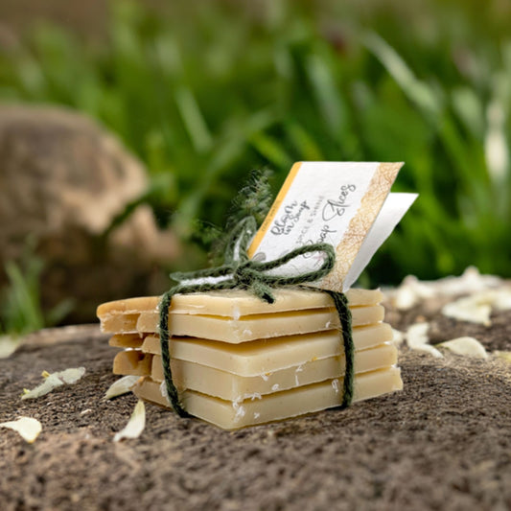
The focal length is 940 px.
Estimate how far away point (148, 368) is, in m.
0.30
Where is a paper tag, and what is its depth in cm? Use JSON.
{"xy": [331, 216], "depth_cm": 29.2}
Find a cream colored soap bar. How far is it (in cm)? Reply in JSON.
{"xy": [237, 302], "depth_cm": 26.2}
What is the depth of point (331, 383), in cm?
28.6
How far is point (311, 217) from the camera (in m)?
0.30
